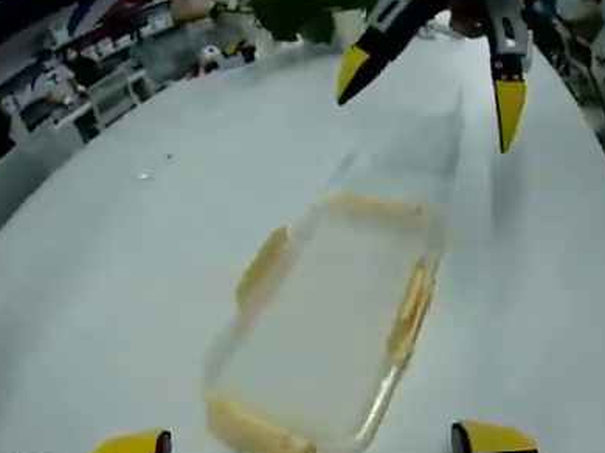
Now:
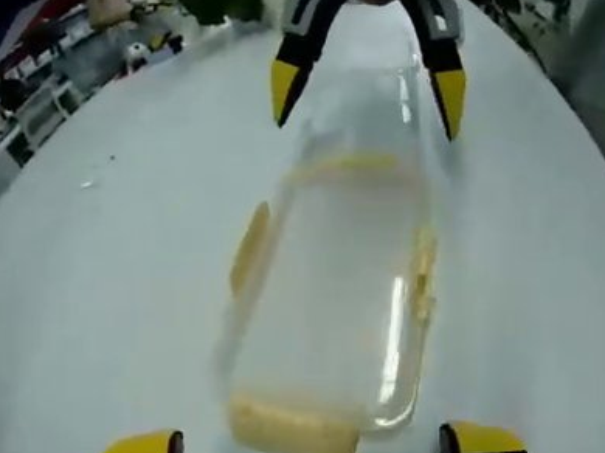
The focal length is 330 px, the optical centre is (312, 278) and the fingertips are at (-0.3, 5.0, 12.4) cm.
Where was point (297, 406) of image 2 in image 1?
[268, 415]
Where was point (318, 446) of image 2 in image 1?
out of view
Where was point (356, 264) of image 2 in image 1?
[354, 298]
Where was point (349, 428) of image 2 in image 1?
[308, 442]
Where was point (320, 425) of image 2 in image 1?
[283, 435]
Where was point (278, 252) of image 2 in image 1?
[289, 274]
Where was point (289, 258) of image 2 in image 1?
[297, 281]
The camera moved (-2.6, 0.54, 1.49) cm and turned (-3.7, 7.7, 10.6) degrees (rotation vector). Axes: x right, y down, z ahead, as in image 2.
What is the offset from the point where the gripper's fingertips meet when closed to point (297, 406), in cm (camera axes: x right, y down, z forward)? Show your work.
Match in image 1: (268, 415)
Lens distortion: small
Corrected for the turn = (268, 415) rotated by (3.7, -7.7, -10.6) degrees = (248, 403)
Parallax in x = 248 - 297 = -49 px
Pixels from centre = 248 - 312 = -64 px
Depth = (focal length · move right - pixels from centre · move ahead) / parallax = (330 · (-2.6) - (-64) · 1.49) / (-49) = (-858 - (-95.36)) / (-49) = -762.64 / (-49) = 15.6 cm
Right of the camera ≈ -0.7 cm
Down from the camera ≈ 6.4 cm
Offset = (right, down, depth) - fingertips = (-0.7, 6.4, 15.6) - (-0.3, 5.0, 12.4) = (-0.4, 1.4, 3.2) cm
Would closing now pinch that exact spot? no
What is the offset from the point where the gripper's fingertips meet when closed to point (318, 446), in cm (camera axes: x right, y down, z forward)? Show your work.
Match in image 1: out of view, so can't triangulate
Depth by eye ≈ 13.6 cm
Right of the camera ≈ 0.3 cm
Down from the camera ≈ 7.6 cm
Offset = (right, down, depth) - fingertips = (0.3, 7.6, 13.6) - (-0.3, 5.0, 12.4) = (0.6, 2.6, 1.2) cm
Would closing now pinch that exact spot? no
